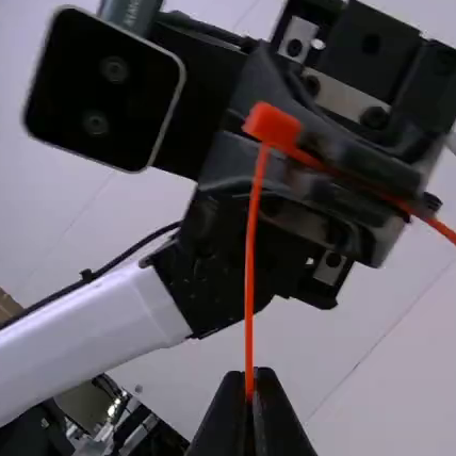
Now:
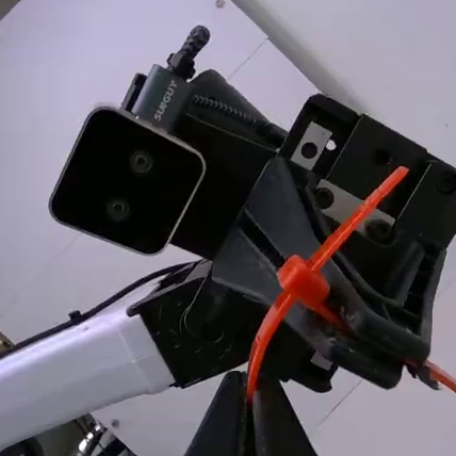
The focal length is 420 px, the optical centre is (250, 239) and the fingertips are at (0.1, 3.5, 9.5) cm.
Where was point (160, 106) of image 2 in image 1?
[129, 9]
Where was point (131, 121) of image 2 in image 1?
[97, 21]
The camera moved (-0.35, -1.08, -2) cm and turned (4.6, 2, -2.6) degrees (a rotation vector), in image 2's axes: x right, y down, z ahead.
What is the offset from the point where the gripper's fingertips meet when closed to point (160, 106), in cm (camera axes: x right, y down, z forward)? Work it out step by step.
Match in image 1: (129, 9)
Lens distortion: small
Corrected for the turn = (129, 9) rotated by (-4.6, -2, 2.6) degrees = (128, 44)
Shift in y = 44 − 106 = -62 px
Pixels from centre = 44 − 239 = -195 px
Depth = (focal length × move down − pixels from centre × move ahead) ÷ shift = (420 × (-1.08) − (-195) × (-2)) ÷ (-62) = (-453.6 − 390) ÷ (-62) = -843.6 ÷ (-62) = 13.6 cm
Right of the camera = (x − centre x) × depth ÷ focal length = (160 − 250) × 13.6 ÷ 420 = -2.9 cm
Down from the camera = (y − centre y) × depth ÷ focal length = (106 − 239) × 13.6 ÷ 420 = -4.3 cm
Offset = (right, down, depth) − fingertips = (-2.9, -4.3, 13.6) − (0.1, 3.5, 9.5) = (-3.0, -7.8, 4.1) cm
Between the fingers? no
